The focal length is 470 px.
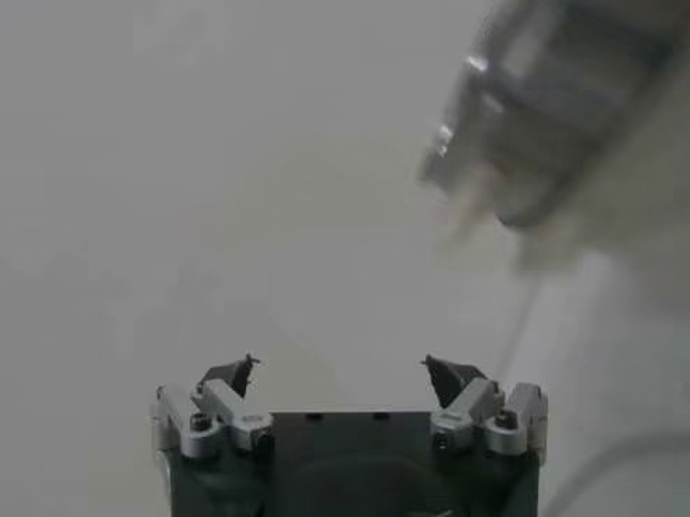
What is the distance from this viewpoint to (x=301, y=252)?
54.5cm

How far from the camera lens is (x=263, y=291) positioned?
0.53 m

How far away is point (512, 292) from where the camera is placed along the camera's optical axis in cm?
58.2

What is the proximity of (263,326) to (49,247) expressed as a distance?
24.9 centimetres

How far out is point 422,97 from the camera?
1.979 feet

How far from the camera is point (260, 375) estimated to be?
0.52 m

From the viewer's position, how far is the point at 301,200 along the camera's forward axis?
1.807 ft

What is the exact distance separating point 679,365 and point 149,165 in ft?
1.70

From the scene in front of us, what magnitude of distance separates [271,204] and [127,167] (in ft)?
0.55

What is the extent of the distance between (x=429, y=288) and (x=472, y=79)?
0.24m

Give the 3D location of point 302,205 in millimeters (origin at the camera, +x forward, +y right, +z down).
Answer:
(551, -51, -62)

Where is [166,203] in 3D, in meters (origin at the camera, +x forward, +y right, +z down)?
(0.515, -0.203, -0.063)

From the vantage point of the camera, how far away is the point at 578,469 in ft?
1.20

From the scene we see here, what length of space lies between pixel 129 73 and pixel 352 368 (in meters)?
0.42

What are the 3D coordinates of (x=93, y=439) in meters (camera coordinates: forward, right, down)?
(0.475, -0.271, 0.194)

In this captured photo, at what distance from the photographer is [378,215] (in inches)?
22.49

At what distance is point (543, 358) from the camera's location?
0.48 metres

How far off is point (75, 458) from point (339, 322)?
32.2 centimetres
